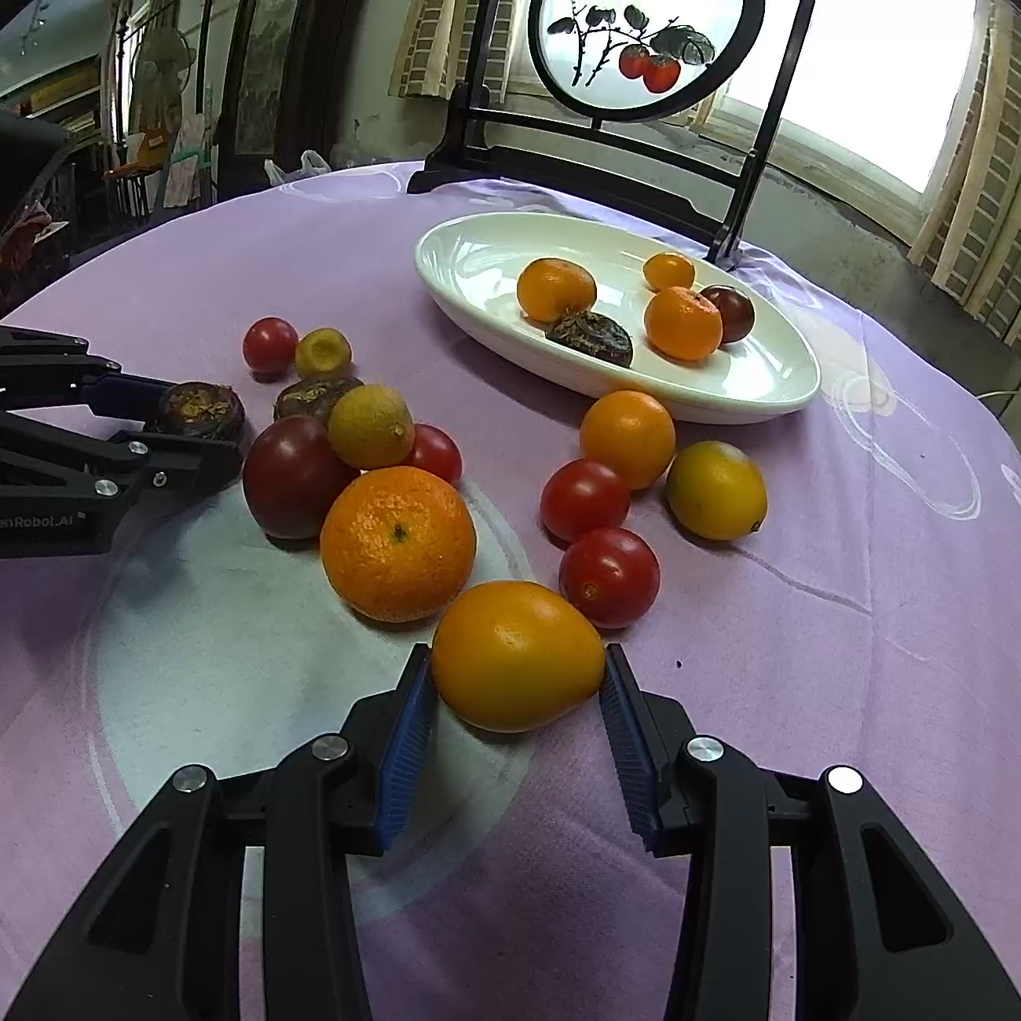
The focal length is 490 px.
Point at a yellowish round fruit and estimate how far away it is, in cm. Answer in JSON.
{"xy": [514, 657], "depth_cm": 10.1}
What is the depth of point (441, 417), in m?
0.20
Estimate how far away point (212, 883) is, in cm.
4.7
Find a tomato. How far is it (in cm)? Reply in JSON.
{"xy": [610, 572], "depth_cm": 13.4}
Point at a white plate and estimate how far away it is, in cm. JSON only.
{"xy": [470, 260], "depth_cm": 28.3}
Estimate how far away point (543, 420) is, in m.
0.21
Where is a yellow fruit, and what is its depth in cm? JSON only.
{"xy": [715, 487], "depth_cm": 16.5}
